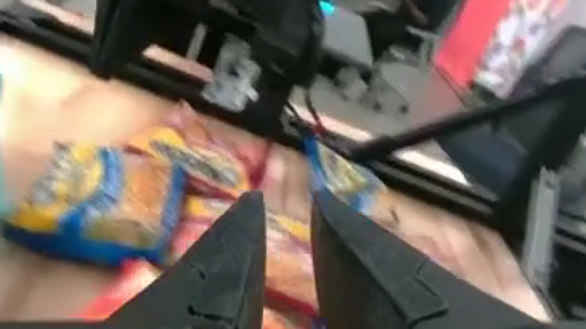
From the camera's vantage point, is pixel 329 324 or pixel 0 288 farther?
pixel 0 288

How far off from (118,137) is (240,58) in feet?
1.125

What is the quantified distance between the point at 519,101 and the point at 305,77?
0.871 feet

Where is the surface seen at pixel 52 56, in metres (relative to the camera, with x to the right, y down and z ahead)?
(-0.306, -0.136, 0.625)

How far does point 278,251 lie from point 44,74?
0.366 m

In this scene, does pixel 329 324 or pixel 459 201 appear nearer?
pixel 329 324

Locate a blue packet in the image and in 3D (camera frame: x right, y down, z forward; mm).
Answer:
(105, 199), at (-145, 27, 391)

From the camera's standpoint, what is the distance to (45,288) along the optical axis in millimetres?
339

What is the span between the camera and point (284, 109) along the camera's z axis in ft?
2.264

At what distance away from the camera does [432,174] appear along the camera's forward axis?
2.558 feet

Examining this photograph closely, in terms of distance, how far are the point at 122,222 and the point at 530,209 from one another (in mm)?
540

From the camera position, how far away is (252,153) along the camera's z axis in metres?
0.549

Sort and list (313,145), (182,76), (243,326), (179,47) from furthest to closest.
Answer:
(179,47) → (182,76) → (313,145) → (243,326)

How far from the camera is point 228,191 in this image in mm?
492

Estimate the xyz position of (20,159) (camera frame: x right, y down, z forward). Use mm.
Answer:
(-240, -4, 436)

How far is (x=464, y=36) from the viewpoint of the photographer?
15.789 ft

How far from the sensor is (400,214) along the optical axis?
26.26 inches

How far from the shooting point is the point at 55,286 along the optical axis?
0.343 meters
